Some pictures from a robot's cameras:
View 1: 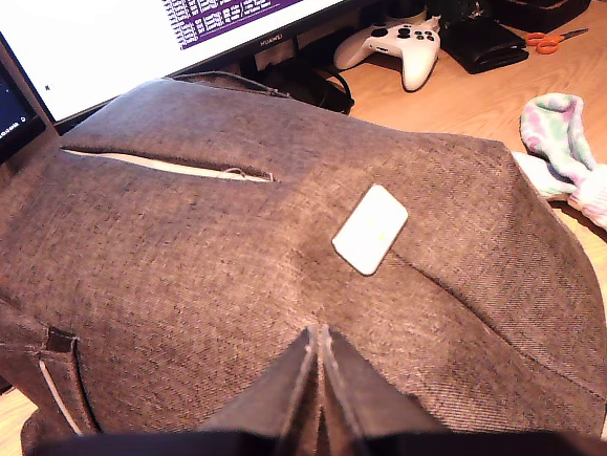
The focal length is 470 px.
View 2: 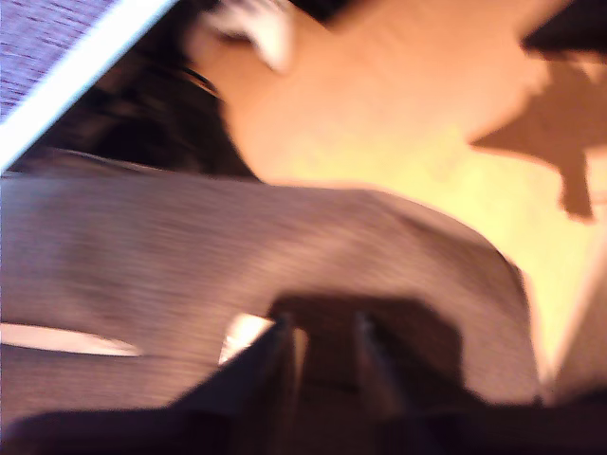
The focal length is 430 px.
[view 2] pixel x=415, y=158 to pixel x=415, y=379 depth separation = 39.7 centimeters
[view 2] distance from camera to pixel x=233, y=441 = 7.4 centimeters
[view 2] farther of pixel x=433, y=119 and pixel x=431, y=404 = pixel x=433, y=119
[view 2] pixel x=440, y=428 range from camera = 6.5 centimeters
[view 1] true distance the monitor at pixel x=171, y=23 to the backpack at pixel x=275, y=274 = 40.7 centimeters
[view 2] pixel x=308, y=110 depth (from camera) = 56.2 centimeters
